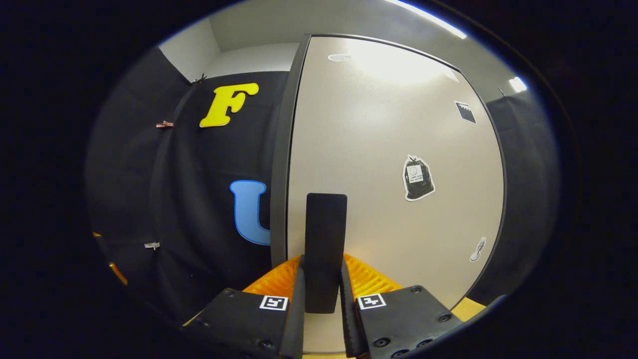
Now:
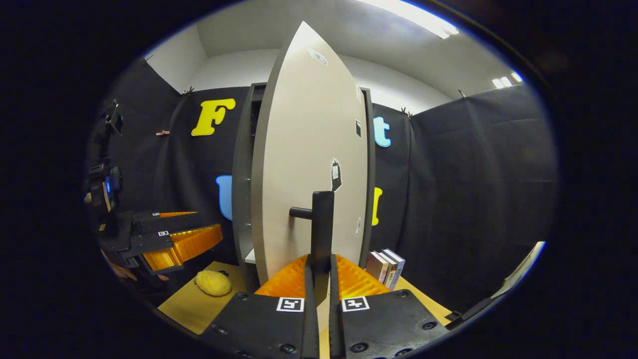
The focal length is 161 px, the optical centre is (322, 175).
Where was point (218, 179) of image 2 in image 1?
[233, 185]
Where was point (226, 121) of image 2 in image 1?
[245, 108]
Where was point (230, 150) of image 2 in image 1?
[250, 146]
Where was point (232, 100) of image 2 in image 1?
[254, 85]
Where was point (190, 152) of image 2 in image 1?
[197, 149]
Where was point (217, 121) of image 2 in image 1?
[234, 109]
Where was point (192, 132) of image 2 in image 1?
[201, 123]
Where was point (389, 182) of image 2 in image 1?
hidden
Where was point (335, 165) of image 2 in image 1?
moved
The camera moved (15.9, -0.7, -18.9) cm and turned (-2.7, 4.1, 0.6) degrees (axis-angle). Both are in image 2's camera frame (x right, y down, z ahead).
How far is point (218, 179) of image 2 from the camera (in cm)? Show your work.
Same point in image 1: (233, 185)
Lens distortion: too large to triangulate
Estimated depth ≈ 72.0 cm
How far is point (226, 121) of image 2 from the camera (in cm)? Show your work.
Same point in image 1: (245, 108)
Lens distortion: too large to triangulate
Estimated depth ≈ 75.3 cm
